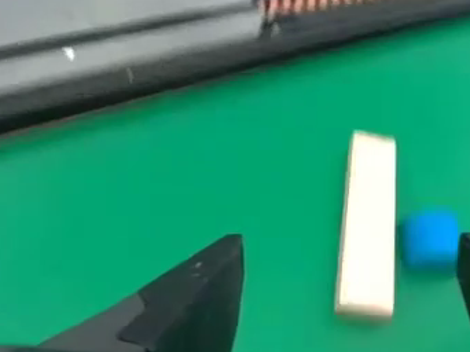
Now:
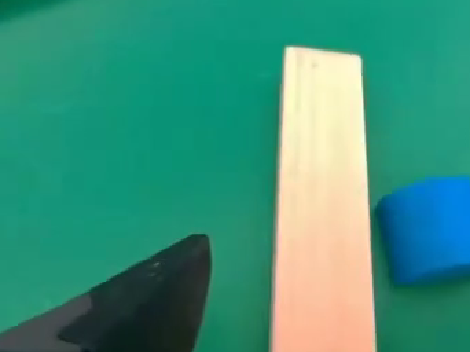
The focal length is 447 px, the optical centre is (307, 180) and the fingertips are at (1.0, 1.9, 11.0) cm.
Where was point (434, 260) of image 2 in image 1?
[431, 255]
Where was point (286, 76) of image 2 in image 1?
[353, 147]
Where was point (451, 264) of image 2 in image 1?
[440, 259]
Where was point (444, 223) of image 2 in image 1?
[437, 235]
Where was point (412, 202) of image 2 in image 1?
[421, 223]
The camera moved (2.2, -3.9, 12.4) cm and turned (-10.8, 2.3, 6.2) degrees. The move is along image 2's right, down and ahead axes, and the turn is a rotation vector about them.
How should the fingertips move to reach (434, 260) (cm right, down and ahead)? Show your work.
Same point in image 1: (431, 255)
Lens distortion: small
Corrected for the turn = (431, 255) rotated by (10.8, -2.3, -6.2) degrees = (413, 157)
Parallax in y = 157 - 260 = -103 px
Pixels from centre = 157 - 180 = -23 px
Depth = (focal length * move down - pixels from centre * move ahead) / parallax = (447 * (-3.9) - (-23) * 12.4) / (-103) = (-1743.3 - (-285.2)) / (-103) = -1458.1 / (-103) = 14.2 cm
Right of the camera = (x - centre x) * depth / focal length = (434 - 307) * 14.2 / 447 = 4.0 cm
Down from the camera = (y - centre y) * depth / focal length = (260 - 180) * 14.2 / 447 = 2.5 cm
Offset = (right, down, depth) - fingertips = (4.0, 2.5, 14.2) - (1.0, 1.9, 11.0) = (3.0, 0.6, 3.2) cm
Between the fingers? no
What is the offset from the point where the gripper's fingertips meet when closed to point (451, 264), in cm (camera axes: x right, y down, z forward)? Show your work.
Same point in image 1: (440, 259)
Lens distortion: small
Corrected for the turn = (440, 259) rotated by (10.8, -2.3, -6.2) degrees = (422, 160)
Parallax in y = 160 - 264 = -104 px
Pixels from centre = 160 - 180 = -20 px
Depth = (focal length * move down - pixels from centre * move ahead) / parallax = (447 * (-3.9) - (-20) * 12.4) / (-104) = (-1743.3 - (-248)) / (-104) = -1495.3 / (-104) = 14.4 cm
Right of the camera = (x - centre x) * depth / focal length = (451 - 307) * 14.4 / 447 = 4.6 cm
Down from the camera = (y - centre y) * depth / focal length = (264 - 180) * 14.4 / 447 = 2.7 cm
Offset = (right, down, depth) - fingertips = (4.6, 2.7, 14.4) - (1.0, 1.9, 11.0) = (3.6, 0.8, 3.4) cm
Between the fingers? no
